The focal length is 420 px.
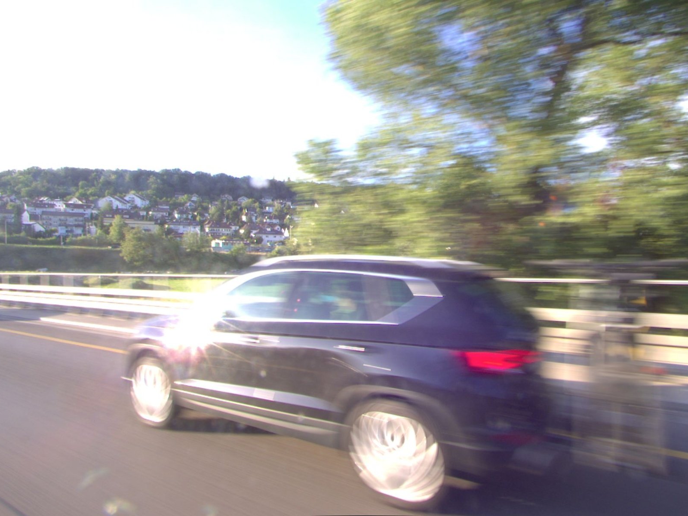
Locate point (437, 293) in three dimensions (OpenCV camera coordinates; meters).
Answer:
(0.58, 0.21, 2.59)

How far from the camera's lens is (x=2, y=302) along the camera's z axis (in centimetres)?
1721

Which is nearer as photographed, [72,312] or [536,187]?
[72,312]

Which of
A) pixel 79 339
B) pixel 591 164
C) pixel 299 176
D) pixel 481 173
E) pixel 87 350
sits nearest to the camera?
pixel 87 350

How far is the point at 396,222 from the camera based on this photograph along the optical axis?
17.6 metres

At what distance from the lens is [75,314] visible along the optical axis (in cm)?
1333

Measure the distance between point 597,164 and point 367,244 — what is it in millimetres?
9847

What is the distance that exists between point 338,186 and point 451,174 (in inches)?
229

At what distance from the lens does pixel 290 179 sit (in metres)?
18.9

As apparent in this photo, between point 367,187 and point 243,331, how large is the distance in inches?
672

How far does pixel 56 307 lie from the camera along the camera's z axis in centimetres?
1447

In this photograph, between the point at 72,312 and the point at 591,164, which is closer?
the point at 72,312

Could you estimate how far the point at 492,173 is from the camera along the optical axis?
62.9ft

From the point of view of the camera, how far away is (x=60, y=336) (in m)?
9.71

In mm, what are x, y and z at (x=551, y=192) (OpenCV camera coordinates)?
(9725, -2954, 19379)

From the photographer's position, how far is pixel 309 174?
17943 millimetres

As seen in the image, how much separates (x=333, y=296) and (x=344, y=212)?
16.4m

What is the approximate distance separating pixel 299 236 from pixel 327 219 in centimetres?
167

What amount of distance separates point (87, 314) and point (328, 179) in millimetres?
9919

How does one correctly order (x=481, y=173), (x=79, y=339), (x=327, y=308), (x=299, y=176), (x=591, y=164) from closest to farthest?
(x=327, y=308) → (x=79, y=339) → (x=591, y=164) → (x=299, y=176) → (x=481, y=173)

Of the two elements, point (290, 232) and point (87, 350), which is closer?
point (87, 350)

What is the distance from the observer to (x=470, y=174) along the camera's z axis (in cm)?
2194

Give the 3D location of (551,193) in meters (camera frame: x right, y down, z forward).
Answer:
(8.99, -2.69, 17.86)
